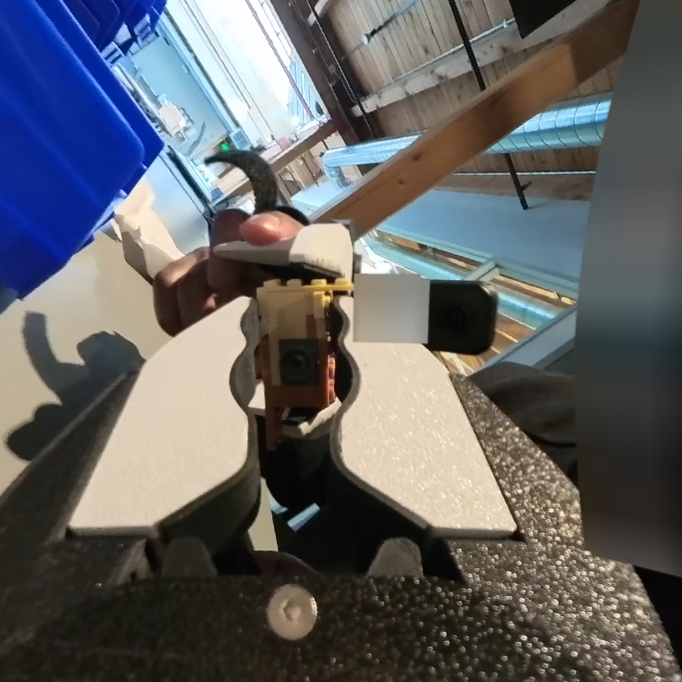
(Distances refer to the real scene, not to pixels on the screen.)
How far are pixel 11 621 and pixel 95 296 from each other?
0.902ft

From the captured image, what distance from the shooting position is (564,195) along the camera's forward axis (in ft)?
11.546

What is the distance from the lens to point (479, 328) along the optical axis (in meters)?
0.248

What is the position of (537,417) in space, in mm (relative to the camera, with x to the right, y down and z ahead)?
(159, 63, 355)

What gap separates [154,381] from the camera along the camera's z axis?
0.282 ft

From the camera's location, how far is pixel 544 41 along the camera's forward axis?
106.40 inches

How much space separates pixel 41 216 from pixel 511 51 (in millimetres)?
3715

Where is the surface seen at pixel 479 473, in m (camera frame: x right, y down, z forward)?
(0.023, 0.023, 0.074)

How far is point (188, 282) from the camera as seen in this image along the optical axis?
0.693ft

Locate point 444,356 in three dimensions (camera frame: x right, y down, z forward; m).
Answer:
(0.651, 0.102, 2.734)

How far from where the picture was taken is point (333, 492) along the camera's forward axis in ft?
0.256

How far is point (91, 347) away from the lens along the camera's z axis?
0.230 metres

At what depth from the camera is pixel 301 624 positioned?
1.98 inches

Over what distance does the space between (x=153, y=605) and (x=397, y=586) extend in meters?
0.030

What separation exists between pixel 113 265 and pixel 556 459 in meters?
0.395

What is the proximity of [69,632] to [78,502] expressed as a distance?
2.2 centimetres

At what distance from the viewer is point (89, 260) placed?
30.3 cm
